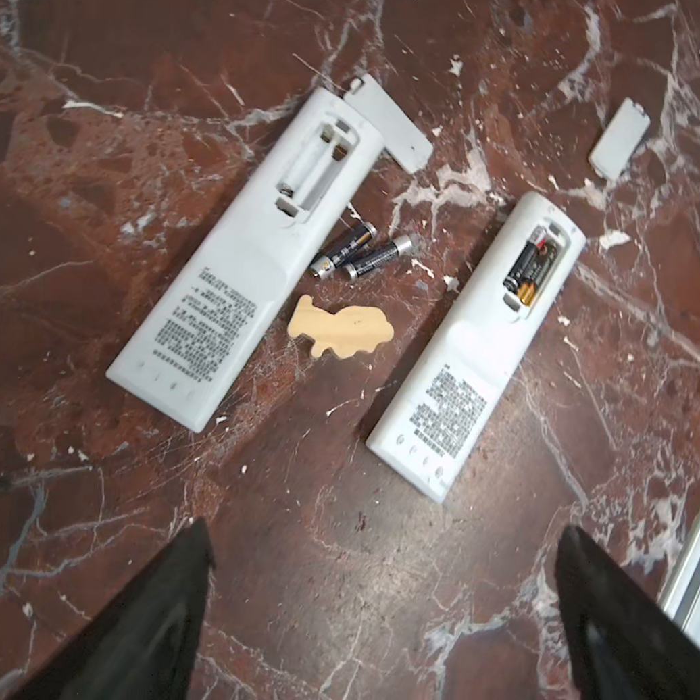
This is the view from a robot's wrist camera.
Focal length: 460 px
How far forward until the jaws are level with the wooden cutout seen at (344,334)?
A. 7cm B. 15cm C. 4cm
B.
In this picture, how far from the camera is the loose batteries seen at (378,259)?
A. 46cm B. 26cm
B.
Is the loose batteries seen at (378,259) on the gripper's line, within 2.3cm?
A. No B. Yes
B.
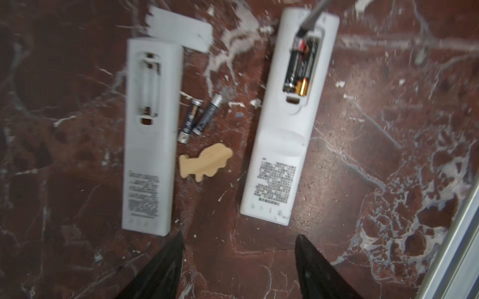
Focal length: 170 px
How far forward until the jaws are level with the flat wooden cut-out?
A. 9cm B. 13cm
A.
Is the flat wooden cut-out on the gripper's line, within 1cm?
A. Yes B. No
B.
